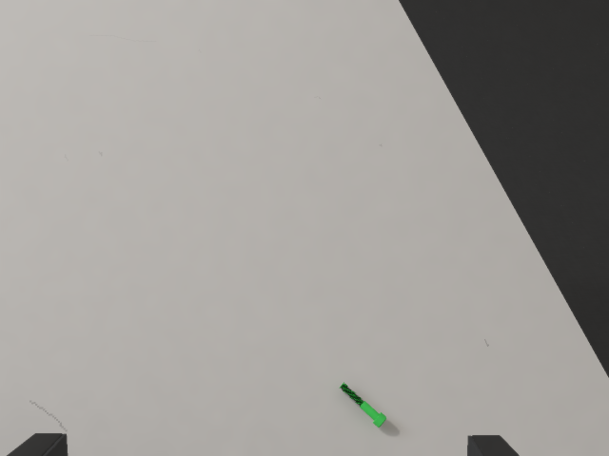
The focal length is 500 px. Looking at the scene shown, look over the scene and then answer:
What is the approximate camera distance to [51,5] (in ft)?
0.933

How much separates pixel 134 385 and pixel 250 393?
38 millimetres

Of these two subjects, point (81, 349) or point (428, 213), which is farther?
point (428, 213)

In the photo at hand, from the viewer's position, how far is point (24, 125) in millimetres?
222

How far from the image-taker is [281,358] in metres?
0.183

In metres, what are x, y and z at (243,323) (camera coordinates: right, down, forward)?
(-0.023, 0.036, 0.188)

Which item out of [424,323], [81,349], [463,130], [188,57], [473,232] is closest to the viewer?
[81,349]

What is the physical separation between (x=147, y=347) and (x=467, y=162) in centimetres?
20.3

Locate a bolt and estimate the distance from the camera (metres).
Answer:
(364, 406), 0.175 metres

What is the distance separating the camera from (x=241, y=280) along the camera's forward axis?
19.9cm

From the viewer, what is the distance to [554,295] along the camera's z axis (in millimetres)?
237

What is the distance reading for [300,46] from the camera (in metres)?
0.323

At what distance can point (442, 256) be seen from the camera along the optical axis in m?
0.235

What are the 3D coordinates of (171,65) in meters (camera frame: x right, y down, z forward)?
(-0.073, -0.090, 0.277)

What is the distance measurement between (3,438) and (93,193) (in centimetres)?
9.8

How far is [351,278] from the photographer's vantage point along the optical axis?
0.214 meters

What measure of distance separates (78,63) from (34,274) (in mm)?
130

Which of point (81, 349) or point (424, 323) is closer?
point (81, 349)
